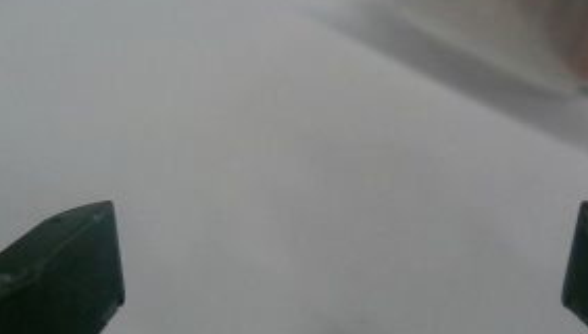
Q1. Please compute the straight-line distance between the point at (x=566, y=59) and the container at (x=549, y=3). (in millimetres) A rough figure will do. Spell it out.
A1. Twenty-nine millimetres

Q2. Is the gap between the camera and the point at (x=566, y=59) smaller than 490 millimetres? (Y/N)
A2. Y

Q3. Estimate depth: the container at (x=549, y=3). (in millimetres) A rough figure will do. Spell it out.
A3. Two hundred six millimetres

Q4. How far apart are the point at (x=209, y=124) and the point at (x=378, y=42) in real space, point to point? (in millimetres) A rough figure will do. Spell it out.
A4. One hundred seven millimetres

Q5. Which object, the point at (x=378, y=42) or the point at (x=478, y=305), has more distance to the camera?
A5. The point at (x=378, y=42)

Q6. Checking: how far is the point at (x=228, y=170) from my camera right now? (in millimetres) A rough figure will do. Spell it out.
A6. Two hundred four millimetres

Q7. What is the distance between the camera and the point at (x=572, y=30)? (in millimetres) A rough figure will do. Spell it out.
A7. Two hundred six millimetres

Q8. I'm checking: the point at (x=209, y=124) further than 500 millimetres from the camera? (Y/N)
A8. N

